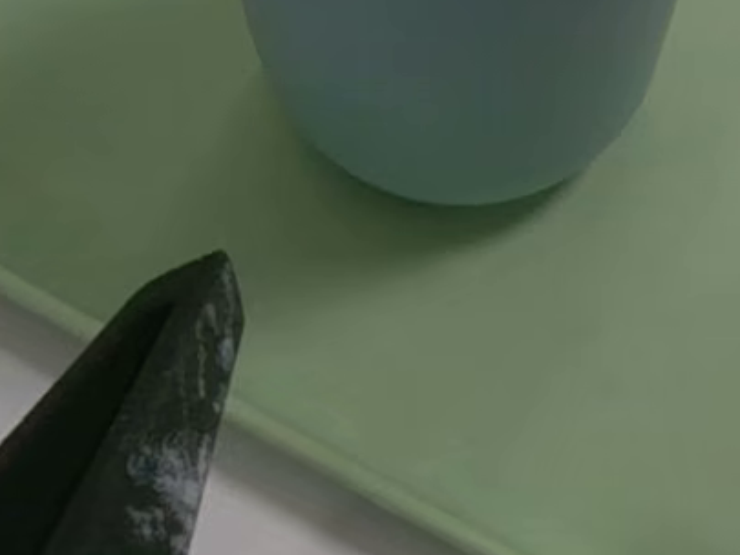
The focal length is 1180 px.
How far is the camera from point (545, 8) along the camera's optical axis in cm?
15.0

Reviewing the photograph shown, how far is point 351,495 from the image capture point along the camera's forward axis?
0.191 m

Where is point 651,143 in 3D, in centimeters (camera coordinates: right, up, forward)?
(5.1, 2.4, 20.9)

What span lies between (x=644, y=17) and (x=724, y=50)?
57 millimetres

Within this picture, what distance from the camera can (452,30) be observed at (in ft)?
0.500

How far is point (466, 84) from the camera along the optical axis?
164 millimetres

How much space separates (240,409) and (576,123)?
0.069 m

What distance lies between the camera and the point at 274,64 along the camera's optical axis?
18.7 cm

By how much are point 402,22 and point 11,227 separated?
0.296 ft

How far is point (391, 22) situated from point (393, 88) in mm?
15

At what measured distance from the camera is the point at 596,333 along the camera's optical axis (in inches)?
7.72

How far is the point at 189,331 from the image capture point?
111mm

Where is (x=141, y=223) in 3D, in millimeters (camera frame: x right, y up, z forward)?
(-37, 9, 211)

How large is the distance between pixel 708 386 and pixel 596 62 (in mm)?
59

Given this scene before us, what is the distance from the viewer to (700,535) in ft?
0.593

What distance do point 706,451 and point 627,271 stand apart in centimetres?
3.4

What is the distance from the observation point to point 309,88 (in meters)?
0.182

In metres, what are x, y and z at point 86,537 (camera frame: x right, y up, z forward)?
(-0.019, -0.019, 0.088)
